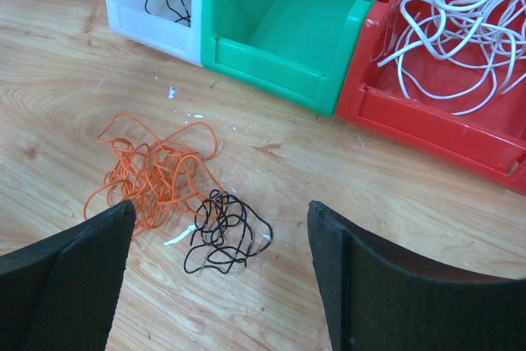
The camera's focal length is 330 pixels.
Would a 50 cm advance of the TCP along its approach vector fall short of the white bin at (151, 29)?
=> No
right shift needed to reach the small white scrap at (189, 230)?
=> No
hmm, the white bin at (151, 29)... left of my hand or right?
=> Left
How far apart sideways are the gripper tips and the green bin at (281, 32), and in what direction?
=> 4.7 cm to the right
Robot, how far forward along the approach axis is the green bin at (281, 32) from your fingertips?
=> About 20.2 cm
